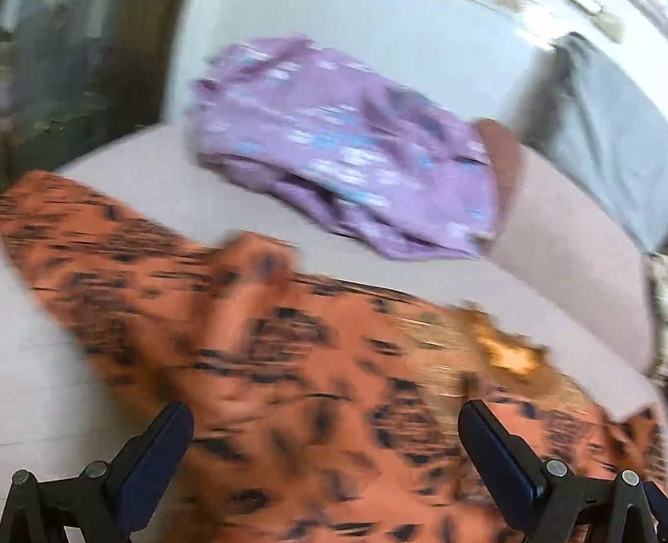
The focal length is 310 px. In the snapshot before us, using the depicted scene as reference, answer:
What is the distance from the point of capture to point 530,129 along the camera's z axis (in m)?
0.613

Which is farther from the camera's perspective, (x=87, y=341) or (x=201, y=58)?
(x=201, y=58)

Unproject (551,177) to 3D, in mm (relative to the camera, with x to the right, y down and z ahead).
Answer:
(422, -199, 483)

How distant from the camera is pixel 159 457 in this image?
71 millimetres

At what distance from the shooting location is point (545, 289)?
1.629 ft

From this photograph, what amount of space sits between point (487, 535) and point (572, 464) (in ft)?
0.458

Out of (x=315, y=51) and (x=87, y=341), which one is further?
(x=315, y=51)

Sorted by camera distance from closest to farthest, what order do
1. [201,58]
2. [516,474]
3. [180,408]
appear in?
[516,474] → [180,408] → [201,58]

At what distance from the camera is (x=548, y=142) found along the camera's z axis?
0.525 metres

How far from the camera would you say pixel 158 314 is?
0.638 ft

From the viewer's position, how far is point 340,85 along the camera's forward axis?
48.9cm

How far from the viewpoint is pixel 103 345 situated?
152 millimetres

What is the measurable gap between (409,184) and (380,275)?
13.7cm

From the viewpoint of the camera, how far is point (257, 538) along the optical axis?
10.5 cm

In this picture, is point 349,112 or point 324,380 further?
point 349,112

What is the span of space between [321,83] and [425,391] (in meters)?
0.514

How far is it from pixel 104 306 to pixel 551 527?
0.827ft

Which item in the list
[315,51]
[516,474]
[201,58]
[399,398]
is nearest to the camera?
[516,474]

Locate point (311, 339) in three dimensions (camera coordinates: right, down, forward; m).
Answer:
(-0.017, 0.050, 0.226)

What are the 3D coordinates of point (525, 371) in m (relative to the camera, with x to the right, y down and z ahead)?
(0.212, 0.102, 0.282)

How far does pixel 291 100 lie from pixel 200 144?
6.97 inches

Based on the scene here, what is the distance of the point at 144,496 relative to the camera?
5.7 centimetres

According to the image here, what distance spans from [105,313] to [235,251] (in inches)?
4.21
